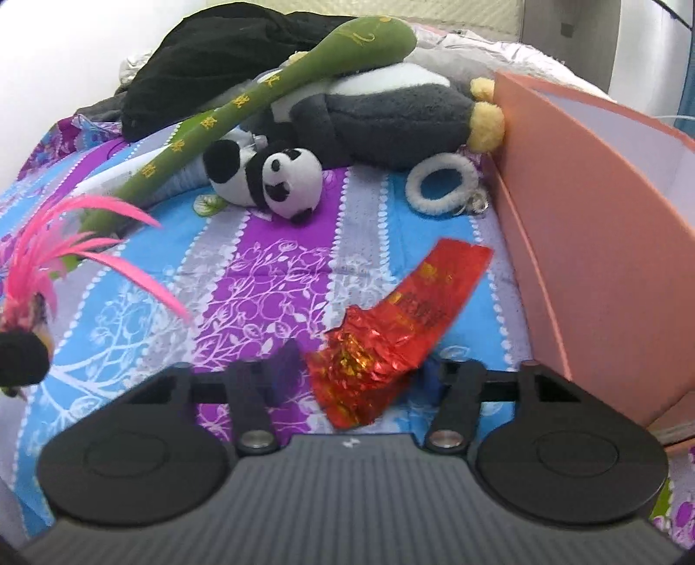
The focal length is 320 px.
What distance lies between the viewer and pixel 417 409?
0.13 m

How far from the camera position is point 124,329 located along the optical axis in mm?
180

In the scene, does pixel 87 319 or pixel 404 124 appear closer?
pixel 87 319

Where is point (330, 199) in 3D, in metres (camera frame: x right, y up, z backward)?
(-0.020, 0.062, -0.285)

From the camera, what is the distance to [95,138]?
50.4cm

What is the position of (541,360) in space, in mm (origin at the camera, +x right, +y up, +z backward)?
(101, -49, -147)

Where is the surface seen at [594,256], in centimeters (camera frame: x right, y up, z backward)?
(10.5, 0.5, -11.1)

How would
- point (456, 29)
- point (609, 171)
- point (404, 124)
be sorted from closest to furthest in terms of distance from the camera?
1. point (609, 171)
2. point (404, 124)
3. point (456, 29)

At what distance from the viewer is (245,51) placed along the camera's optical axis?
0.45 m

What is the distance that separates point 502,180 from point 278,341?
22.3 cm

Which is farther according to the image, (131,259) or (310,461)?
(131,259)

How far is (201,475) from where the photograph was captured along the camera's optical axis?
4.3 centimetres

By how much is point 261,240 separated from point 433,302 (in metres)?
0.16

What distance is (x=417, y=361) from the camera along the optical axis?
0.371ft

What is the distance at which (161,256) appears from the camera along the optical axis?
0.23 m

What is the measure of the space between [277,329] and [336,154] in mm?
197

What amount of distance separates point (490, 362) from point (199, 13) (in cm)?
80.4

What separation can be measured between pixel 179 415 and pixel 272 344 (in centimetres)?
11.7

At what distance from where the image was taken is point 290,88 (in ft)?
0.93

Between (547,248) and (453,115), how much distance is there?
0.14 metres

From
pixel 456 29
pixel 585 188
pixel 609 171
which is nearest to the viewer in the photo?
pixel 609 171

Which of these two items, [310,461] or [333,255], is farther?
[333,255]

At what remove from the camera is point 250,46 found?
0.45 m
